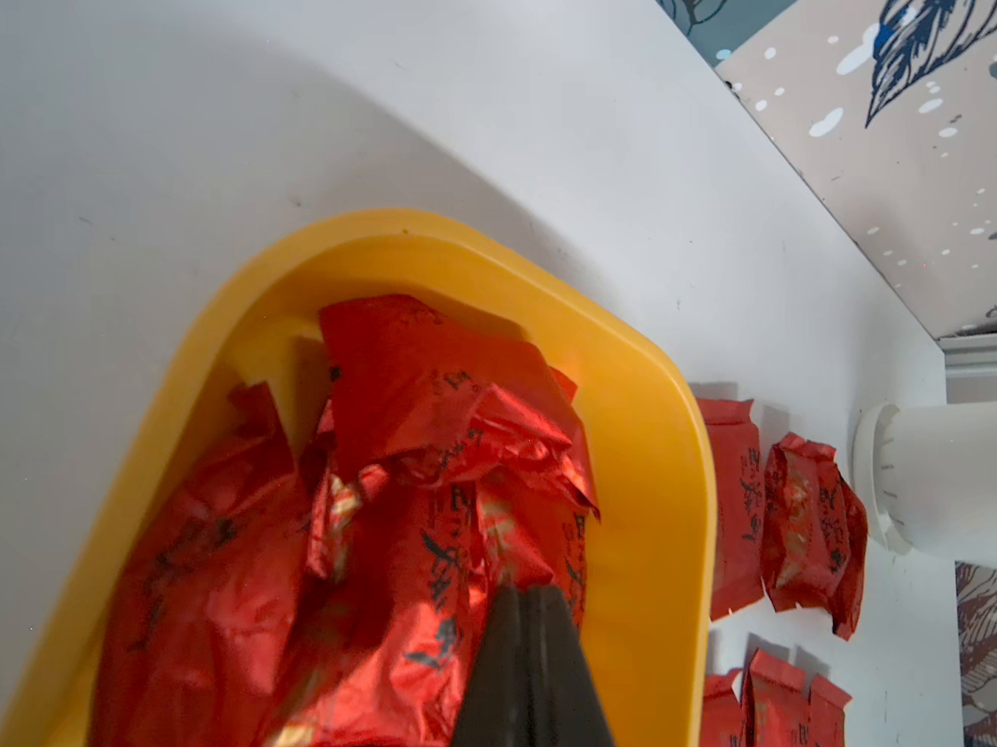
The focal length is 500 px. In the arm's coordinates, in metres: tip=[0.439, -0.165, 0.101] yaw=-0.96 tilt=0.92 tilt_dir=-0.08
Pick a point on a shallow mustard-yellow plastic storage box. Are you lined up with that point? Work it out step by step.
Shallow mustard-yellow plastic storage box: pixel (628, 642)
Where the gripper would land if it went straight down: (416, 556)
Error right in the image ≈ 0.084 m
Error up in the image ≈ -0.039 m
Image right, in the arm's axes = (cos(yaw), sin(yaw)) = (cos(-0.96), sin(-0.96)) = (0.574, -0.819)
Image up, in the arm's axes = (-sin(yaw), cos(yaw)) = (0.819, 0.574)
Move = error right × image right + error up × image up = 0.084 × (0.574, -0.819) + (-0.039) × (0.819, 0.574) = (0.016, -0.091) m
New position = tip + move = (0.439, -0.165) + (0.016, -0.091) = (0.455, -0.256) m
Distance to move = √(0.016² + (-0.091)²) = 0.092 m
Lined up (within 0.02 m)? 0.092 ≥ 0.02, so no
